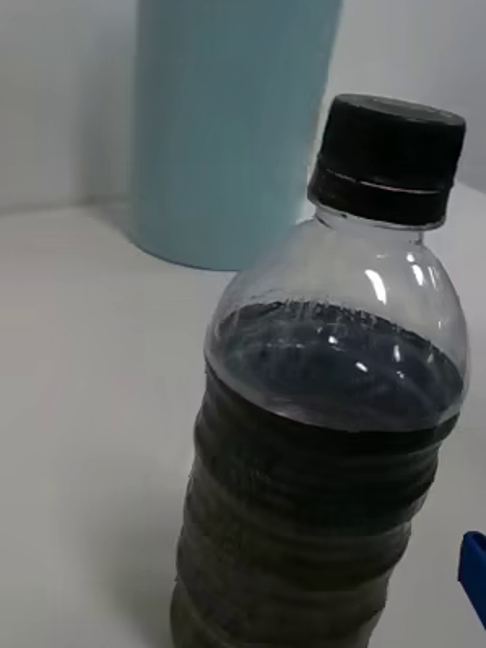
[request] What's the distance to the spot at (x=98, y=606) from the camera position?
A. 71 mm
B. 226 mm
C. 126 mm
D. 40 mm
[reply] B
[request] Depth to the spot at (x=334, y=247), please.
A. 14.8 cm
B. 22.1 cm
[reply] A
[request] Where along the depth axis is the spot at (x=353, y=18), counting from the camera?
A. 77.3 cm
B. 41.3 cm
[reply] A
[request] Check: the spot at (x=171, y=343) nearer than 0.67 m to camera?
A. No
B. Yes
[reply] B
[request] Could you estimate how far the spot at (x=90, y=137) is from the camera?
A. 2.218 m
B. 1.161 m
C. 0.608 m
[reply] C
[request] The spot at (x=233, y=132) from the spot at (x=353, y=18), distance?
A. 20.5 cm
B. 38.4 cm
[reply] B
